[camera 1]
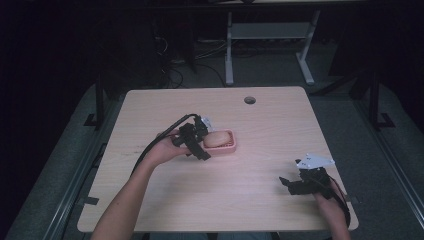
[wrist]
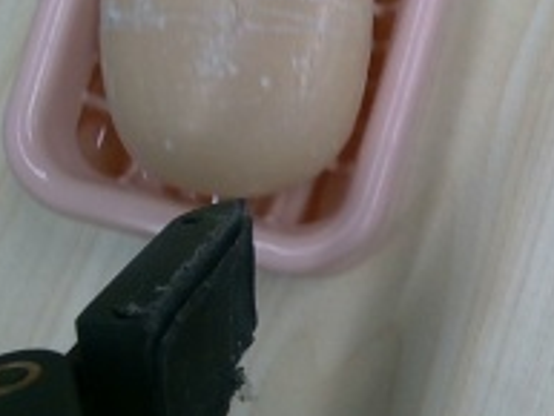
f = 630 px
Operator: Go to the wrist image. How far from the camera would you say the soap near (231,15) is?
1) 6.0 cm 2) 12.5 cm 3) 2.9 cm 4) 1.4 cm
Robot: 2) 12.5 cm
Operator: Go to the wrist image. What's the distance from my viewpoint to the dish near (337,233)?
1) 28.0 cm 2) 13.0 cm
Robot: 2) 13.0 cm
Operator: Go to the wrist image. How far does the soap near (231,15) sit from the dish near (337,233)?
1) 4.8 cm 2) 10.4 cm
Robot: 1) 4.8 cm
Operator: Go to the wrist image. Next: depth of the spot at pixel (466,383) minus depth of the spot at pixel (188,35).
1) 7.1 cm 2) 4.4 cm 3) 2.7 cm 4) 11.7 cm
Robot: 3) 2.7 cm
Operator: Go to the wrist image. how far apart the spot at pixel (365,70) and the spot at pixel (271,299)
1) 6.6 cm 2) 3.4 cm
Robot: 1) 6.6 cm
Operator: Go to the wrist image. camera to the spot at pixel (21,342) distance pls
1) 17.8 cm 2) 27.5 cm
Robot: 1) 17.8 cm
